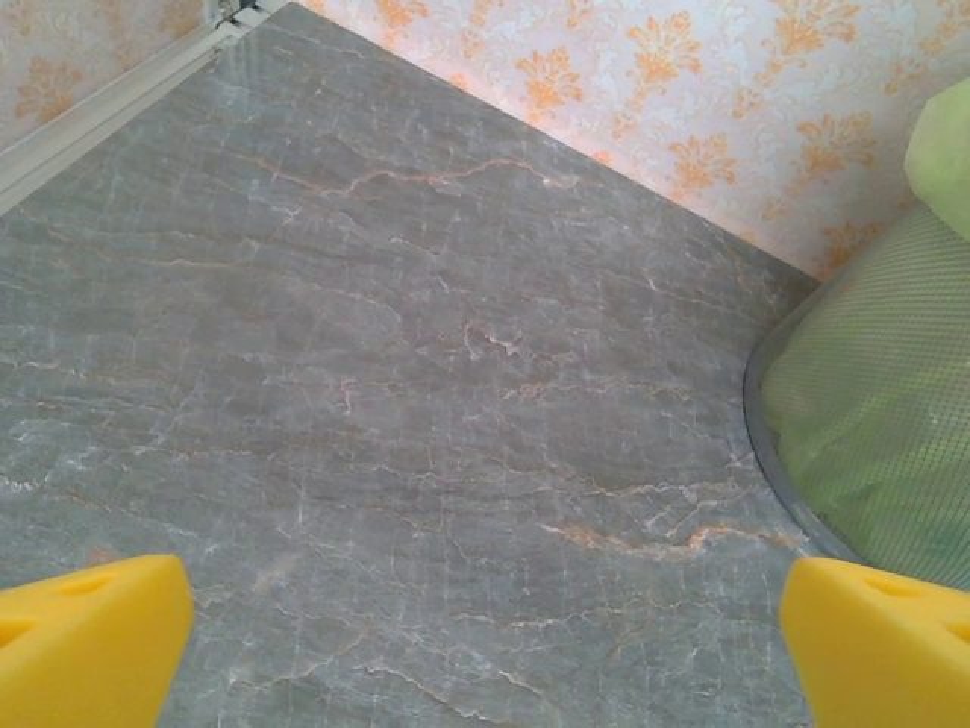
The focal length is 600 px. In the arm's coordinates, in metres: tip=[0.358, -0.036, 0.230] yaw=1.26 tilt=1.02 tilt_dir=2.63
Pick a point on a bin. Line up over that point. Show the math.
Bin: pixel (866, 440)
Where the gripper would land: (344, 671)
Offset right in the picture ≈ 0.263 m
Offset up in the picture ≈ 0.113 m
Picture right, in the arm's axes = (cos(yaw), sin(yaw)) = (cos(1.26), sin(1.26)) = (0.306, 0.952)
Picture up, in the arm's axes = (-sin(yaw), cos(yaw)) = (-0.952, 0.306)
Move = offset right × picture right + offset up × picture up = 0.263 × (0.306, 0.952) + 0.113 × (-0.952, 0.306) = (-0.027, 0.285) m
New position = tip + move = (0.358, -0.036) + (-0.027, 0.285) = (0.331, 0.249) m
Length of the move = √((-0.027)² + 0.285²) = 0.286 m
Lined up to begin with (within 0.02 m)? 0.286 ≥ 0.02, so no
